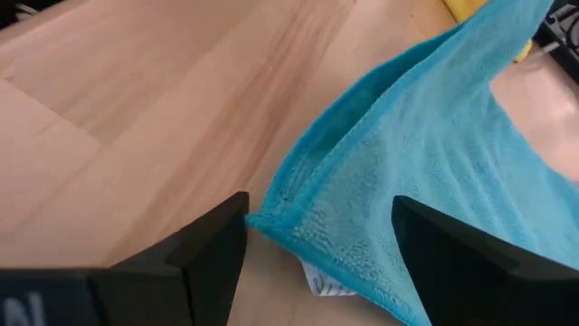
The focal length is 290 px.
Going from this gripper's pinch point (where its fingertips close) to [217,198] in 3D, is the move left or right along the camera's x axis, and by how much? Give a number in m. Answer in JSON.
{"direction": "left", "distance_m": 0.034}

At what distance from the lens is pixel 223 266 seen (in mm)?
84

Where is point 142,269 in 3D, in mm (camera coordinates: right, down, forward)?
(-30, 22, 60)

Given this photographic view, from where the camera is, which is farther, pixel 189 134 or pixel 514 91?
pixel 514 91

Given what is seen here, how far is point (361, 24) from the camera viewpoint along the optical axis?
0.19 meters

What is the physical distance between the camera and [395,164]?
15.0cm

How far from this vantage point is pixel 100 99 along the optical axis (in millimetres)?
89

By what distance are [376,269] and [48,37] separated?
139 mm

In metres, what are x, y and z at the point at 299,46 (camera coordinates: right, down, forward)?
(0.006, -0.060, 0.152)

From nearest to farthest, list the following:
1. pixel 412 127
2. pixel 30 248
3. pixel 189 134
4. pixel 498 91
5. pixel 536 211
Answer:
1. pixel 30 248
2. pixel 189 134
3. pixel 412 127
4. pixel 536 211
5. pixel 498 91

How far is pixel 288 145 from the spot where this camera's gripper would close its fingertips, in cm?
3.2

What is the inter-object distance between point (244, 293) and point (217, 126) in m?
0.06

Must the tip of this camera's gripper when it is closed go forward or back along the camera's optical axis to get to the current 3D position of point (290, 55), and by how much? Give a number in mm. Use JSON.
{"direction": "forward", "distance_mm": 36}

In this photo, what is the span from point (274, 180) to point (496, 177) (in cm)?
17.3

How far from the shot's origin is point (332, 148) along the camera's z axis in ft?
0.43

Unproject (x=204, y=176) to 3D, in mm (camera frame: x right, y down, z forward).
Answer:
(-28, 5, 98)

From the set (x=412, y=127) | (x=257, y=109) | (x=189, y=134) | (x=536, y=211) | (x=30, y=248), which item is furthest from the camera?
(x=536, y=211)

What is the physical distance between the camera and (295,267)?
0.11 metres

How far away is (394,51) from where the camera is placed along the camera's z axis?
0.20m

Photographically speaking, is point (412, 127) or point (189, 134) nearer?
point (189, 134)

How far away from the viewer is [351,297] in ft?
0.38

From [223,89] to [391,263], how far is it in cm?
10.0

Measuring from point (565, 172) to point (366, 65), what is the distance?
0.27 metres

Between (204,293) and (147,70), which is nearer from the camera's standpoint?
(204,293)

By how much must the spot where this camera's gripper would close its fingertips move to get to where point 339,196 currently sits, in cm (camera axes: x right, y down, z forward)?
(1.1, -0.4, 1.4)

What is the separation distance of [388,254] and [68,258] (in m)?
0.11

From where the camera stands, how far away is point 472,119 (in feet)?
0.70
